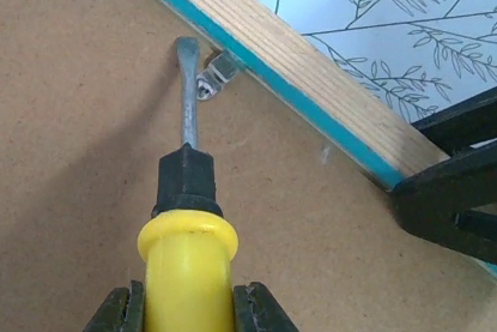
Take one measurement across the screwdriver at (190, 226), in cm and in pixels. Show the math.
Actual span ≈ 1.6 cm
Edges: (144, 227), (231, 226)
Span in the image = √((231 − 144)² + (227 − 226)²) = 87 px
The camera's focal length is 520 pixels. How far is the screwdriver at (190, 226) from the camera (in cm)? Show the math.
Depth = focal length × actual span ÷ span in the image = 520 × 1.6 ÷ 87 = 9.6 cm
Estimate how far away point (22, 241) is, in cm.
12.4
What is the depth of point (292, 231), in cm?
13.7
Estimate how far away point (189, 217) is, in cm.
9.4
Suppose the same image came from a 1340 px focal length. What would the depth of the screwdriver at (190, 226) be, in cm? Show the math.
Depth = focal length × actual span ÷ span in the image = 1340 × 1.6 ÷ 87 = 24.6 cm
